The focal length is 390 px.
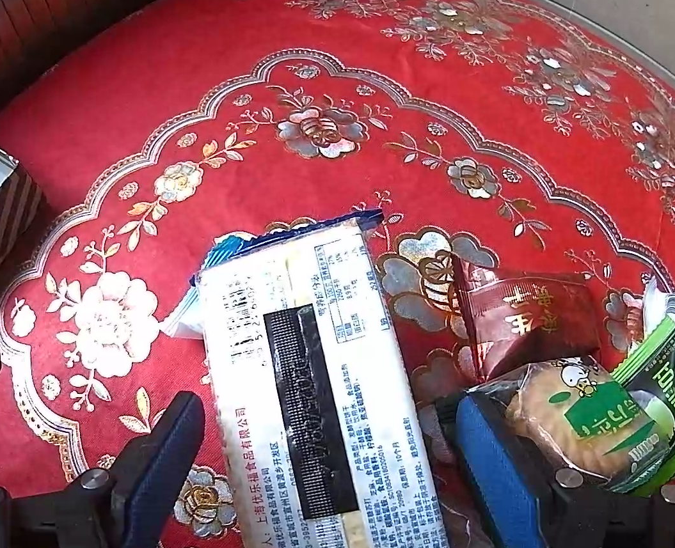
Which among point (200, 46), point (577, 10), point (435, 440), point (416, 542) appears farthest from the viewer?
point (577, 10)

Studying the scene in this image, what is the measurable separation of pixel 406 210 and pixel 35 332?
200mm

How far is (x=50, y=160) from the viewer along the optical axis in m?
0.213

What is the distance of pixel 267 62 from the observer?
0.251 meters

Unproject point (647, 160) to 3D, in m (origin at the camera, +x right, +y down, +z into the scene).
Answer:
(0.236, -0.089, 0.222)

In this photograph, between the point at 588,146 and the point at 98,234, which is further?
the point at 588,146

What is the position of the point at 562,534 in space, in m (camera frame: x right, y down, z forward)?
(0.041, 0.046, 0.051)

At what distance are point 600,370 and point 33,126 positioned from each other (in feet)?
1.297

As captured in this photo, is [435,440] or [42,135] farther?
[42,135]

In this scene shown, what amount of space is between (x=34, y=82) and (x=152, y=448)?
396 mm

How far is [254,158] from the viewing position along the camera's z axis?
8.06 inches

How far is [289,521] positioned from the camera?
9.1cm

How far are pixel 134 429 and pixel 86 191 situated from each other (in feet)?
0.476

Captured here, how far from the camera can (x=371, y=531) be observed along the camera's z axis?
86mm

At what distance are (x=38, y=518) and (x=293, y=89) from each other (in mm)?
251

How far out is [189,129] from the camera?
21.7 centimetres

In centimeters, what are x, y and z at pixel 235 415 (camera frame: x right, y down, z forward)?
(-2.9, 4.1, 10.6)

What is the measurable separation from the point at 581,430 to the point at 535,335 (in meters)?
0.042

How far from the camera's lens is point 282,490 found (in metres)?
0.095

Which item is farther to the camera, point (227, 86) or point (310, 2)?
point (310, 2)

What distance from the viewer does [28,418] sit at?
13.7 cm

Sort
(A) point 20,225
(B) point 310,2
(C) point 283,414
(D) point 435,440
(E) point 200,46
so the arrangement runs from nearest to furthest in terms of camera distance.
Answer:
1. (C) point 283,414
2. (D) point 435,440
3. (A) point 20,225
4. (E) point 200,46
5. (B) point 310,2

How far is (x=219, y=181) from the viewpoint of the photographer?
0.647ft
